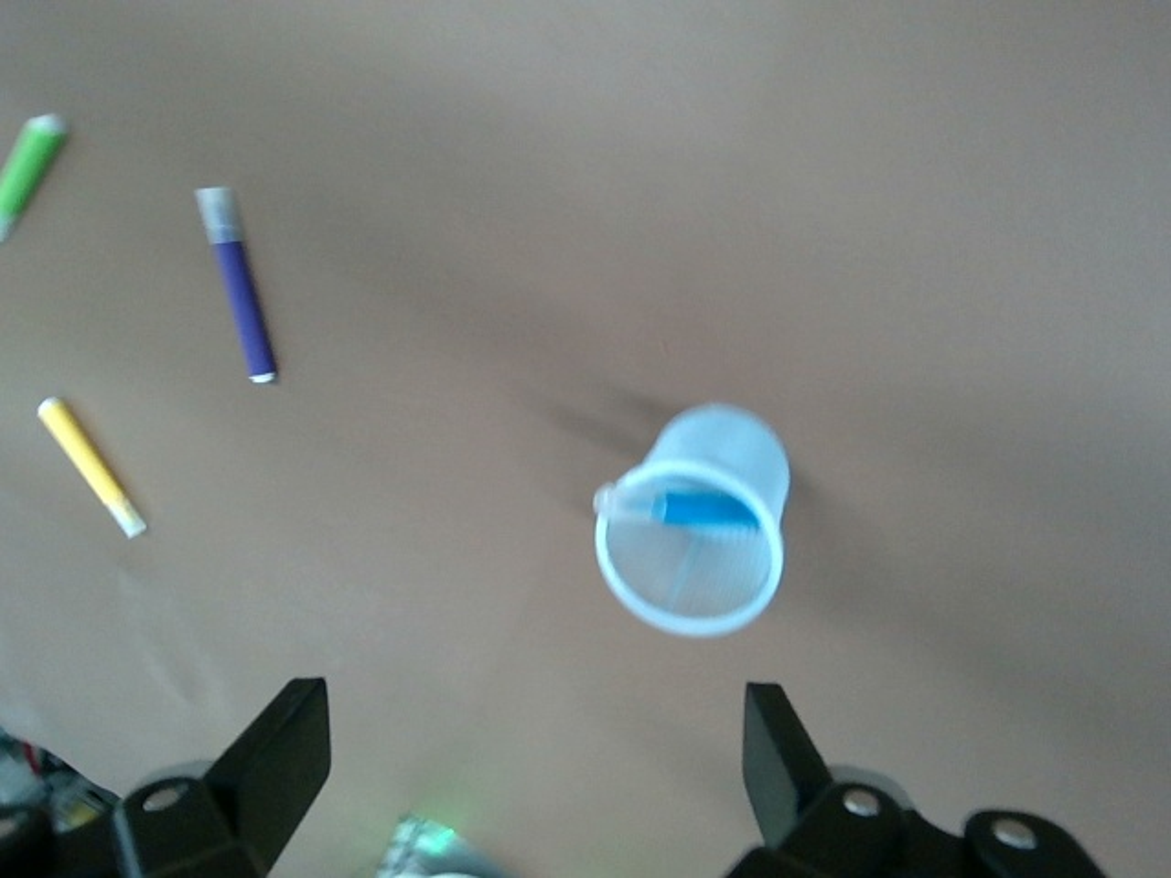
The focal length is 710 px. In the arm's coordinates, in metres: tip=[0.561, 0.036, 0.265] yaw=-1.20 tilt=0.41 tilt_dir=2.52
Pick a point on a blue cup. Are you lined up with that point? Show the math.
Blue cup: at (692, 560)
Where the gripper would land: (726, 399)
Offset right in the image ≈ -0.009 m
Offset up in the image ≈ -0.088 m
Image right, in the arm's axes = (cos(yaw), sin(yaw)) = (cos(-1.20), sin(-1.20)) = (0.362, -0.932)
Image up, in the arm's axes = (-sin(yaw), cos(yaw)) = (0.932, 0.362)
Move = offset right × image right + offset up × image up = -0.009 × (0.362, -0.932) + (-0.088) × (0.932, 0.362) = (-0.085, -0.023) m
Goal = tip + move = (0.561, 0.036) + (-0.085, -0.023) = (0.476, 0.013) m
Length of the move = √((-0.085)² + (-0.023)²) = 0.088 m
Lined up (within 0.02 m)? 0.088 ≥ 0.02, so no
